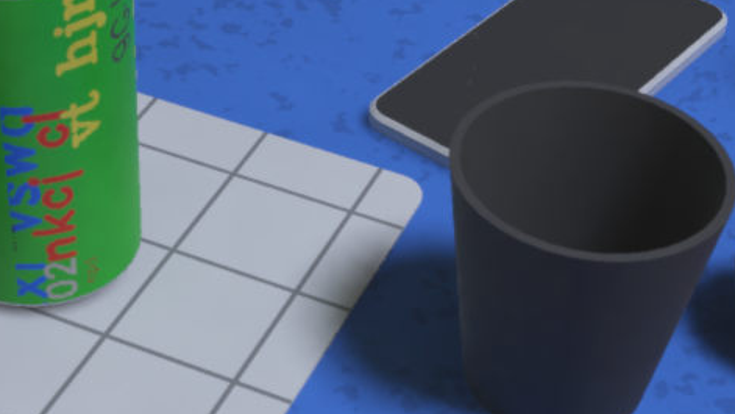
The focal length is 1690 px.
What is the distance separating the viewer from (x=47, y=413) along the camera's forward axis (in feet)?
1.624

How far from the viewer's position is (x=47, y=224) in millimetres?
503

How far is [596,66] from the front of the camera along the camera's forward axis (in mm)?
636

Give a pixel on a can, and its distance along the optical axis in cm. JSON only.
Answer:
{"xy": [27, 77], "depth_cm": 46.8}

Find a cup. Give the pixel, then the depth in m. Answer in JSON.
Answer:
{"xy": [582, 192], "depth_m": 0.518}

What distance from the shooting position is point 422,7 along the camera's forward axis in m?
0.675

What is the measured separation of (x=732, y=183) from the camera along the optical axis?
46.9 centimetres

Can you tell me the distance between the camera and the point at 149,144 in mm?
595

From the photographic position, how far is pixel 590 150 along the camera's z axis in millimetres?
510

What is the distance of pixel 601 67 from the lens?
63.6 centimetres
